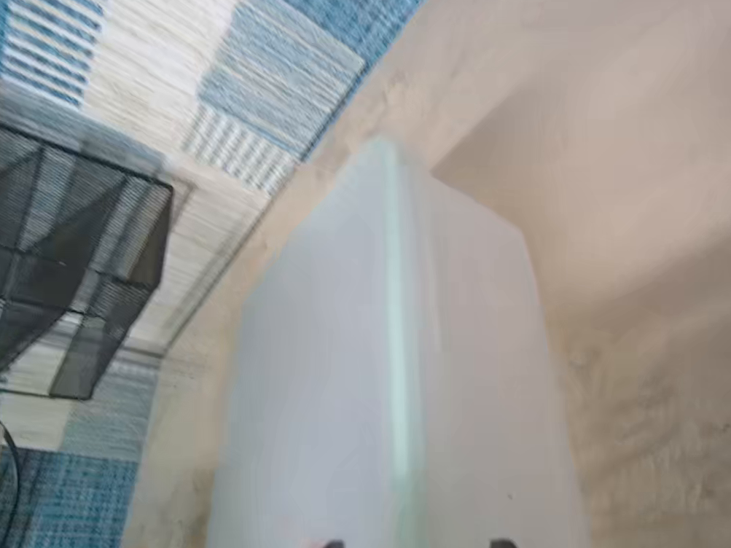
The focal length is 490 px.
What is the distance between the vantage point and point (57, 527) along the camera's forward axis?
0.725m

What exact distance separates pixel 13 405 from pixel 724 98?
0.906 meters

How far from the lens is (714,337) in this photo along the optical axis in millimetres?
126

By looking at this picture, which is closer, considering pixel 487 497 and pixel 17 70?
pixel 487 497

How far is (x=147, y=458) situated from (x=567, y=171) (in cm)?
69.0

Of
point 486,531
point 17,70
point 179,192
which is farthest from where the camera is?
point 179,192

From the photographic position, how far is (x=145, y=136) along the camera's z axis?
0.541 metres

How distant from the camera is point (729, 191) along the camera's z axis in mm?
135

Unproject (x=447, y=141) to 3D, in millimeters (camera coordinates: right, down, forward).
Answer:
(49, -70, 279)

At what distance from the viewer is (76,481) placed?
762mm

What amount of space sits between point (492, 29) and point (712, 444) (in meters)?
0.233

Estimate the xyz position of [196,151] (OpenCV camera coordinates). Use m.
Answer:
(-0.174, -0.120, 0.550)

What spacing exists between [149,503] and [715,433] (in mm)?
645

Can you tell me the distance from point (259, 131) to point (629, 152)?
419 mm

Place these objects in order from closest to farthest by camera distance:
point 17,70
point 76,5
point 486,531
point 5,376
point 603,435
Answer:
point 486,531 → point 603,435 → point 76,5 → point 17,70 → point 5,376

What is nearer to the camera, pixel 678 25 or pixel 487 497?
pixel 487 497

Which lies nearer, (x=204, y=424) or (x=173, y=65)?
(x=173, y=65)

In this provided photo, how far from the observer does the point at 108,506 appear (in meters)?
0.764

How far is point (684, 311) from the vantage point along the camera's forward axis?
5.34 inches

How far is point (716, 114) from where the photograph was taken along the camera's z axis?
14.6cm

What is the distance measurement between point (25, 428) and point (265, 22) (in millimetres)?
658

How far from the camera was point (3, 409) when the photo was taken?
2.491ft

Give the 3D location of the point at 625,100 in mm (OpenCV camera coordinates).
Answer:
(99, -61, 178)
